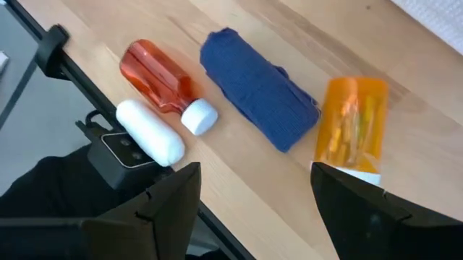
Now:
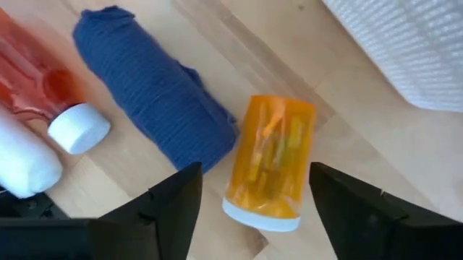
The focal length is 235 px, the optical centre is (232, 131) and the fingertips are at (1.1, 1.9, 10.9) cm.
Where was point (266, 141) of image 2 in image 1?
[344, 116]
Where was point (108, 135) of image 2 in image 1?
[216, 122]
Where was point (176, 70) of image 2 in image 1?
[270, 67]
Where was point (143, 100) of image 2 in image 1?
[248, 89]
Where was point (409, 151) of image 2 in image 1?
out of view
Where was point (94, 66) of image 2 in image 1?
[212, 69]
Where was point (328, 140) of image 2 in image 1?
[403, 115]
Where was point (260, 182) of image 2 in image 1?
[340, 153]
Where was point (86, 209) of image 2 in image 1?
[203, 176]
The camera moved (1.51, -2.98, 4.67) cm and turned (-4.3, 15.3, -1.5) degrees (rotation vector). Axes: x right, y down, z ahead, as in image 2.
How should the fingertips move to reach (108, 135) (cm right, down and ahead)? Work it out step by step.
In image 1: (216, 122)
Lens distortion: small
Without the rotation = (216, 122) rotated by (4.3, -15.3, 1.5) degrees = (150, 102)
Disparity in x = 150 - 108 = 42 px
Pixels from centre = 150 - 232 = -82 px
Depth = (focal length · move right - pixels from centre · move ahead) / disparity = (235 · 1.51 - (-82) · 4.67) / 42 = (354.85 - (-382.94)) / 42 = 737.79 / 42 = 17.6 cm
Right of the camera = (x - centre x) · depth / focal length = (108 - 232) · 17.6 / 235 = -9.3 cm
Down from the camera = (y - centre y) · depth / focal length = (135 - 131) · 17.6 / 235 = 0.3 cm
From the fingertips = (right, down, depth) - fingertips = (-9.3, 0.3, 17.6) - (1.1, 1.9, 10.9) = (-10.4, -1.6, 6.7) cm
Between the fingers? no
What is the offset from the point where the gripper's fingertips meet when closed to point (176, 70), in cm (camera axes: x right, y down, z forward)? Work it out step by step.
In image 1: (270, 67)
Lens distortion: small
Without the rotation = (270, 67) rotated by (4.3, -15.3, 1.5) degrees = (209, 48)
Disparity in x = 209 - 176 = 33 px
Pixels from centre = 209 - 232 = -23 px
Depth = (focal length · move right - pixels from centre · move ahead) / disparity = (235 · 1.51 - (-23) · 4.67) / 33 = (354.85 - (-107.41)) / 33 = 462.26 / 33 = 14.0 cm
Right of the camera = (x - centre x) · depth / focal length = (176 - 232) · 14.0 / 235 = -3.3 cm
Down from the camera = (y - centre y) · depth / focal length = (70 - 131) · 14.0 / 235 = -3.6 cm
From the fingertips = (right, down, depth) - fingertips = (-3.3, -3.6, 14.0) - (1.1, 1.9, 10.9) = (-4.4, -5.5, 3.1) cm
Between the fingers? no
